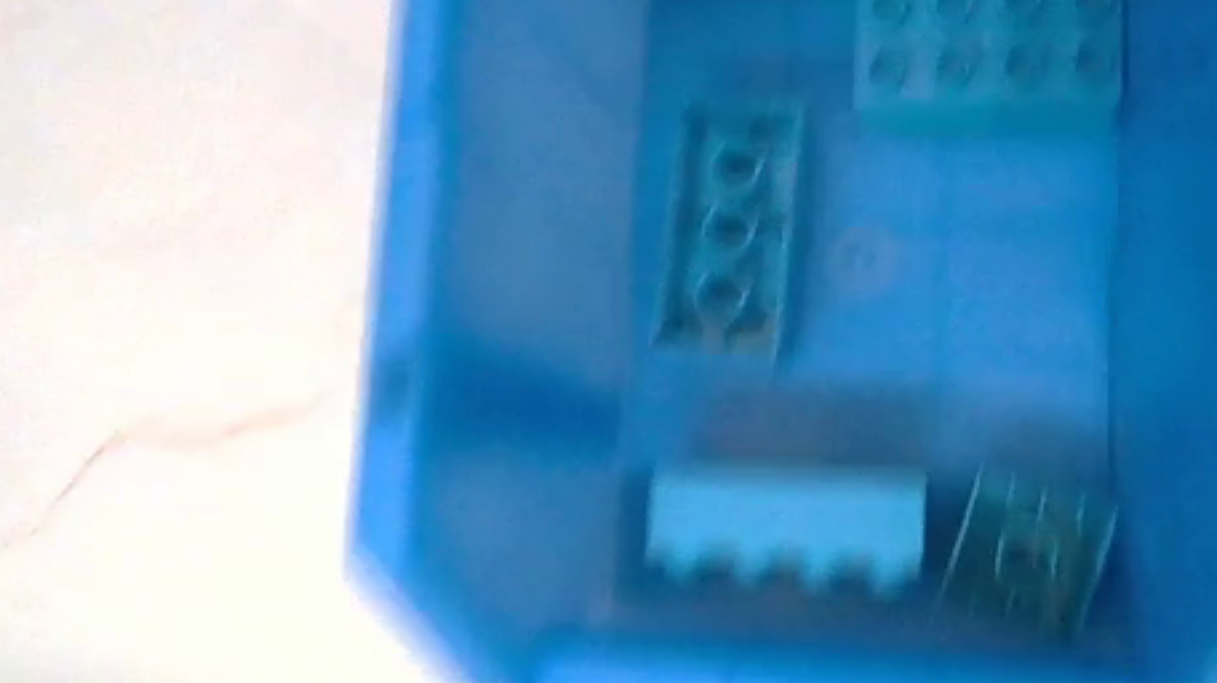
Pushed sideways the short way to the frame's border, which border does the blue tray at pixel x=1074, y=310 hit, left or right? Right
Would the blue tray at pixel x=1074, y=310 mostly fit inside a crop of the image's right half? Yes
